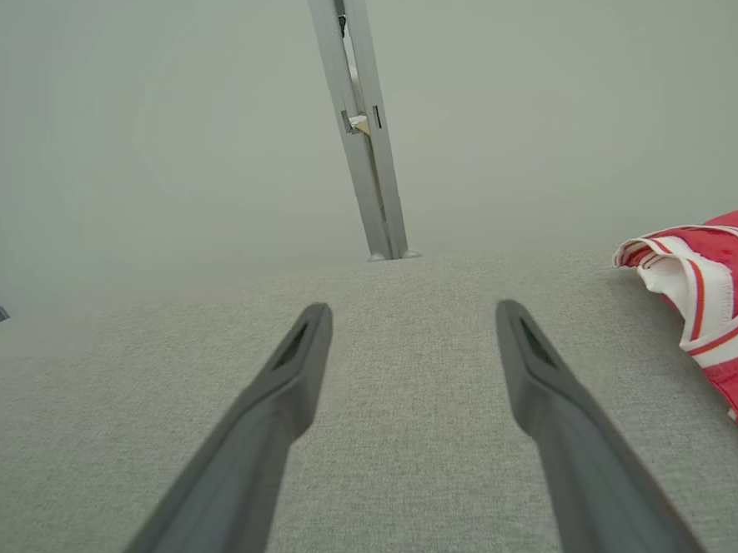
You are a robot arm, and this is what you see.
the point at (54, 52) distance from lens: 70.6cm.
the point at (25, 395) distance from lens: 37.3cm.
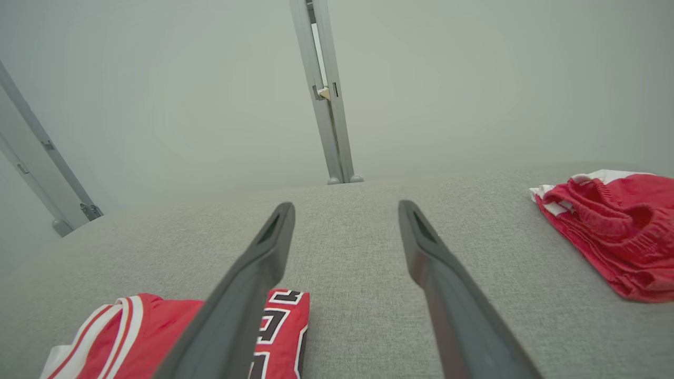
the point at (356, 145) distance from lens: 71.0cm.
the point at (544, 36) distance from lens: 52.3cm.
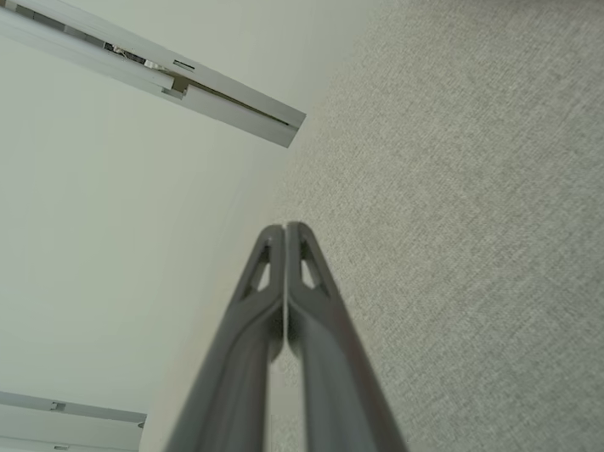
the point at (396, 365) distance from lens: 20.7cm.
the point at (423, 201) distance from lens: 22.1cm.
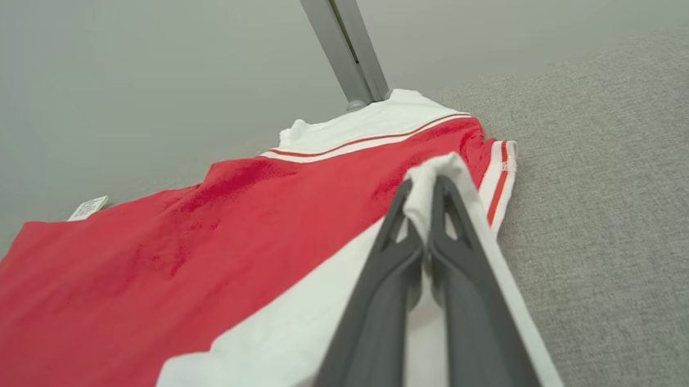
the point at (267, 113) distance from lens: 72.5cm.
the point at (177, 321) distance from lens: 22.6cm.
